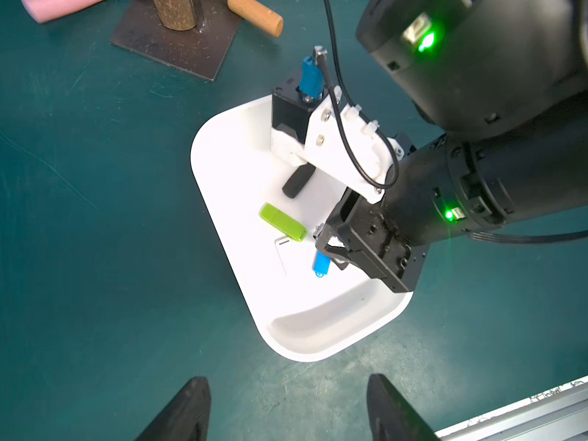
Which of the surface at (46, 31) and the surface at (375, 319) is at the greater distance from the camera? surface at (46, 31)
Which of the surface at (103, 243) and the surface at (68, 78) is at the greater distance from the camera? surface at (68, 78)
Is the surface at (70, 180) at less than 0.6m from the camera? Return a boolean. True
